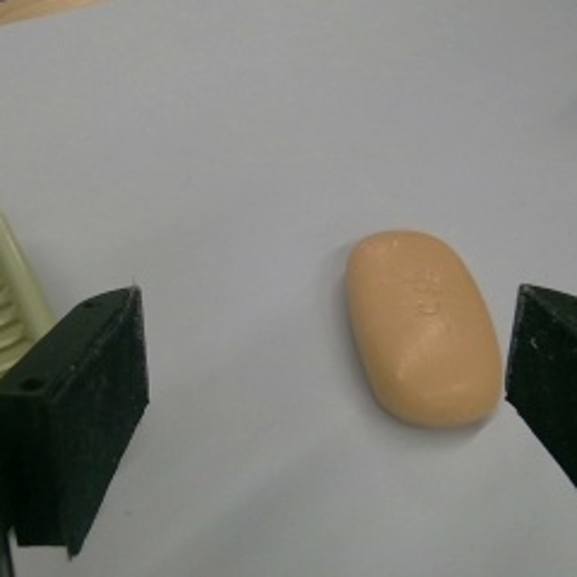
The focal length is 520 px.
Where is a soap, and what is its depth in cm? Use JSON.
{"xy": [424, 335], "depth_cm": 19.7}
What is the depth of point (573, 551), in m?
0.177
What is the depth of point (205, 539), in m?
0.170
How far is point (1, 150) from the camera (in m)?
0.274
